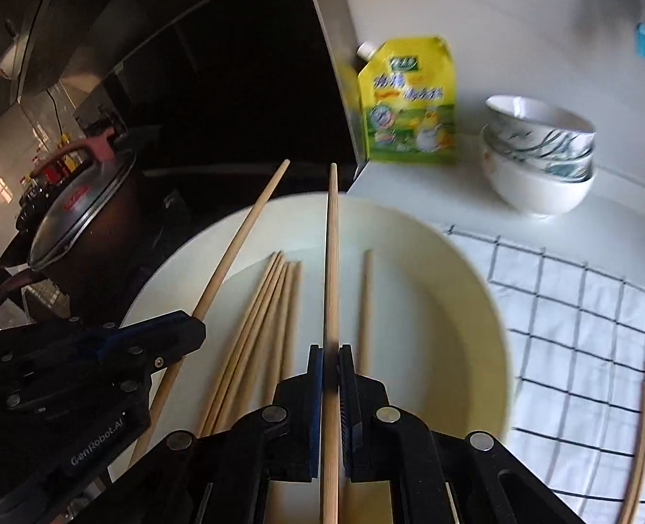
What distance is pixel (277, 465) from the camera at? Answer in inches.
2.4 inches.
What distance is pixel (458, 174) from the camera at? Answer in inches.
13.7 inches.
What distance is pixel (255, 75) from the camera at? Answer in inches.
13.0 inches.
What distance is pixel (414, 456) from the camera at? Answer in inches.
2.2 inches.
